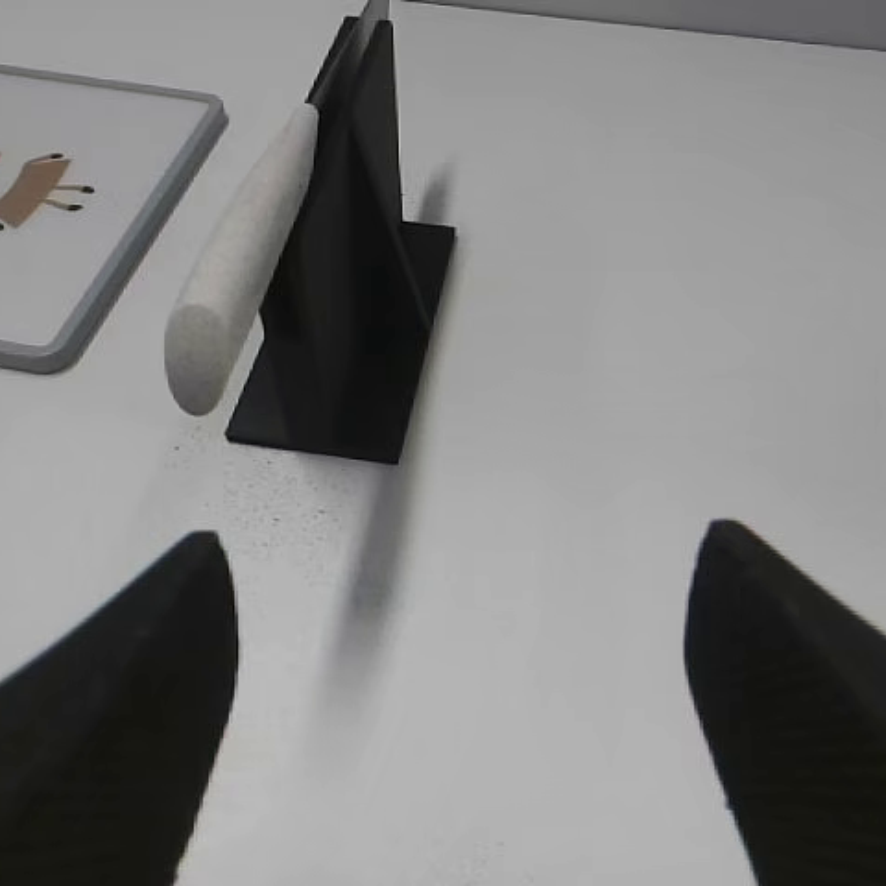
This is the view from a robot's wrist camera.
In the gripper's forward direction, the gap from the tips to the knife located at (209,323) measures 138 millimetres.
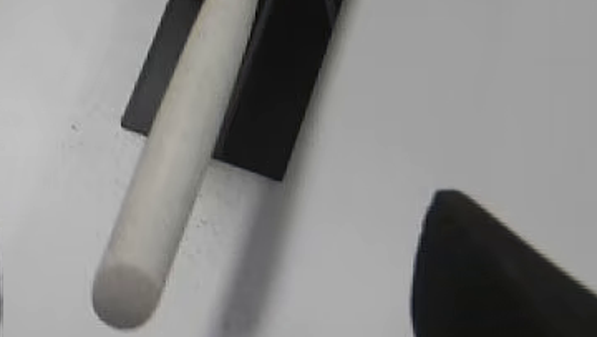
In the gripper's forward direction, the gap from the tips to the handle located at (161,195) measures 87 millimetres.
